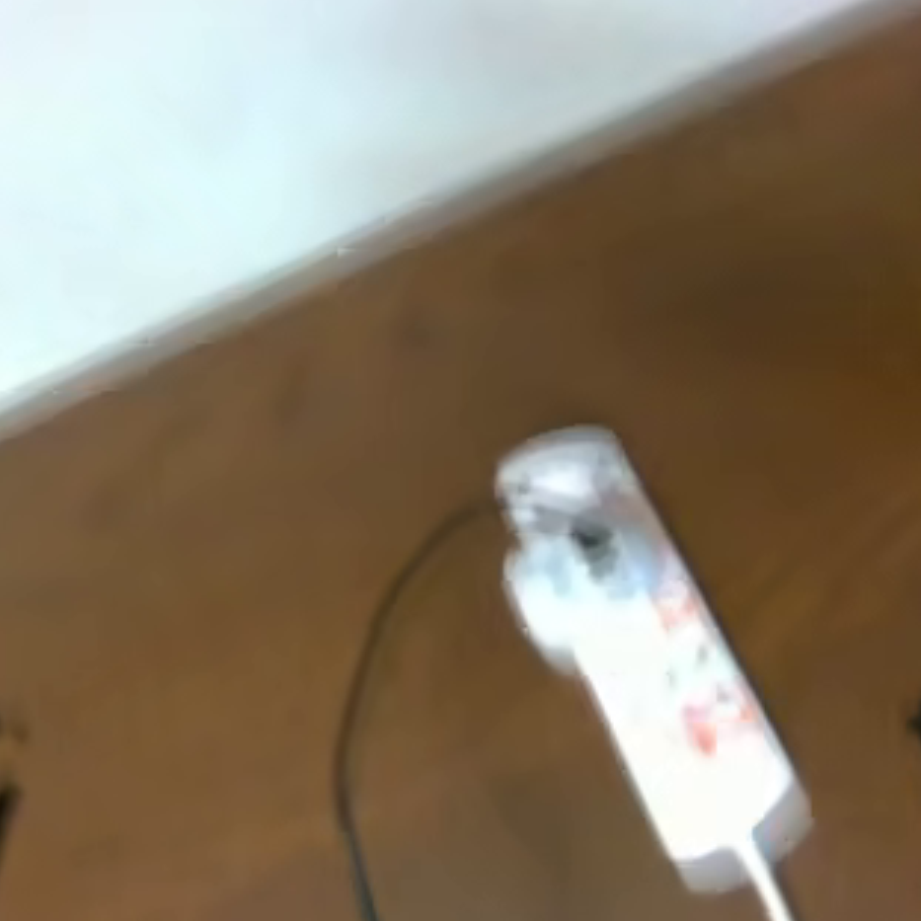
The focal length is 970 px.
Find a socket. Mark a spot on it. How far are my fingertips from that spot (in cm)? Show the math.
Where the fingertips would meet: at (421, 751), depth: about 9.5 cm
Socket: at (655, 655), depth: about 46.3 cm
Forward = object depth - fingertip depth = 46.3 - 9.5 = 36.8 cm
Right of the fingertips: about 11.2 cm
Down from the fingertips: about 8.9 cm
Straight-line distance = sqrt(forward^2 + right^2 + down^2) = sqrt(36.8^2 + 11.2^2 + 8.9^2) = 39.5 cm
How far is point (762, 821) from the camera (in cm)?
42.8
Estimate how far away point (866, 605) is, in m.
0.472
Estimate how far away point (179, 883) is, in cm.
49.2
